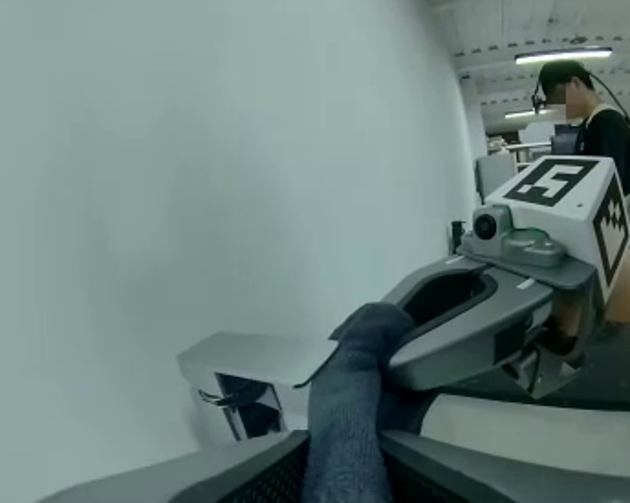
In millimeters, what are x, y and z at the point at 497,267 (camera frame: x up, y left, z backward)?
(-7, -116, -157)

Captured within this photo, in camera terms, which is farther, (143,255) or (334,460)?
(143,255)

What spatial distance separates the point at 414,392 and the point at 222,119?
0.907 ft

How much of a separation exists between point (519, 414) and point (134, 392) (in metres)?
0.363

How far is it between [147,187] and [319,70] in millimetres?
345

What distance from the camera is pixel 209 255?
0.756 ft

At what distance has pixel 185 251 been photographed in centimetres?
21.2

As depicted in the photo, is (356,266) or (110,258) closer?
(110,258)

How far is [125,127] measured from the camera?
0.178 m

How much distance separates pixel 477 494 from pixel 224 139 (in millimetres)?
296

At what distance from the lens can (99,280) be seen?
155mm

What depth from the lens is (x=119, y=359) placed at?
0.156 meters

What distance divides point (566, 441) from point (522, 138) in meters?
5.193

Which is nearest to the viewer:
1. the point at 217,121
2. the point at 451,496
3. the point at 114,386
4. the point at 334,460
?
the point at 451,496

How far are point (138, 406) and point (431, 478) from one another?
0.193 metres

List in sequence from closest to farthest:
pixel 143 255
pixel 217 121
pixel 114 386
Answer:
1. pixel 114 386
2. pixel 143 255
3. pixel 217 121

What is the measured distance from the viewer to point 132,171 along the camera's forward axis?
0.598 feet

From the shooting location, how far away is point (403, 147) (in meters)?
0.739

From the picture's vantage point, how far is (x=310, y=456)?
86 millimetres

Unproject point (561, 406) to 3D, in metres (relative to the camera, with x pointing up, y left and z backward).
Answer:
(-0.156, -0.266, -0.202)

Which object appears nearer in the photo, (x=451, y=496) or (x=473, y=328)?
(x=451, y=496)

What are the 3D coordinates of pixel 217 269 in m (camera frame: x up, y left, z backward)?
(-0.014, 0.085, -0.235)

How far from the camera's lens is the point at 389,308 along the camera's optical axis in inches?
5.61
